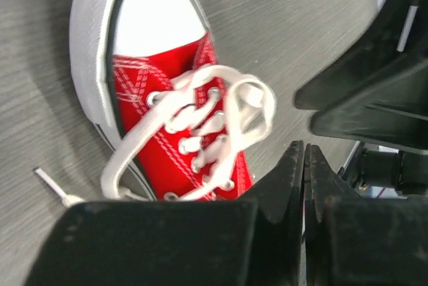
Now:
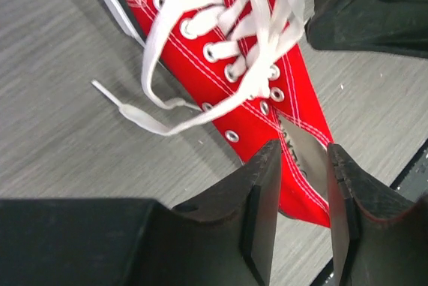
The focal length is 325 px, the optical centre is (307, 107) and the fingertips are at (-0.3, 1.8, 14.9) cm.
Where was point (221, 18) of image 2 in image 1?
[192, 116]
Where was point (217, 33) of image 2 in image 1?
[189, 129]
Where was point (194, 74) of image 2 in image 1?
[166, 165]
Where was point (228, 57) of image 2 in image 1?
[195, 151]
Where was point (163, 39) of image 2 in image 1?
[150, 133]
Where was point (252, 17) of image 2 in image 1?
[221, 118]
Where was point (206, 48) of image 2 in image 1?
[181, 142]
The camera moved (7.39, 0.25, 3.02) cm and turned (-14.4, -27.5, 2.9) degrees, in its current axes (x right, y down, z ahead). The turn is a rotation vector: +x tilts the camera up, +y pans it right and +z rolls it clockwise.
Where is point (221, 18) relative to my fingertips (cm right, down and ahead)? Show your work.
Same point in image 1: (192, 116)
Lens distortion: small
Corrected for the turn = (192, 116) rotated by (14.4, 27.5, -2.9) degrees = (351, 35)
Disparity in x = 351 - 221 = 130 px
Pixels from centre = 351 - 307 = 44 px
Depth = (focal length * move right - pixels from centre * move ahead) / disparity = (325 * 7.39 - 44 * 3.02) / 130 = (2401.75 - 132.88) / 130 = 2268.87 / 130 = 17.5 cm
Right of the camera = (x - centre x) * depth / focal length = (221 - 307) * 17.5 / 325 = -4.6 cm
Down from the camera = (y - centre y) * depth / focal length = (18 - 107) * 17.5 / 325 = -4.8 cm
From the fingertips = (right, down, depth) - fingertips = (-4.6, -4.8, 17.5) - (-0.3, 1.8, 14.9) = (-4.3, -6.6, 2.6) cm
Between the fingers? no
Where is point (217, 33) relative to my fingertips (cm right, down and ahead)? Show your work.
Same point in image 1: (189, 129)
Lens distortion: small
Corrected for the turn = (189, 129) rotated by (14.4, 27.5, -2.9) degrees = (349, 48)
Disparity in x = 349 - 217 = 132 px
Pixels from centre = 349 - 307 = 42 px
Depth = (focal length * move right - pixels from centre * move ahead) / disparity = (325 * 7.39 - 42 * 3.02) / 132 = (2401.75 - 126.84) / 132 = 2274.91 / 132 = 17.2 cm
Right of the camera = (x - centre x) * depth / focal length = (217 - 307) * 17.2 / 325 = -4.8 cm
Down from the camera = (y - centre y) * depth / focal length = (33 - 107) * 17.2 / 325 = -3.9 cm
From the fingertips = (right, down, depth) - fingertips = (-4.8, -3.9, 17.2) - (-0.3, 1.8, 14.9) = (-4.5, -5.7, 2.3) cm
Between the fingers? no
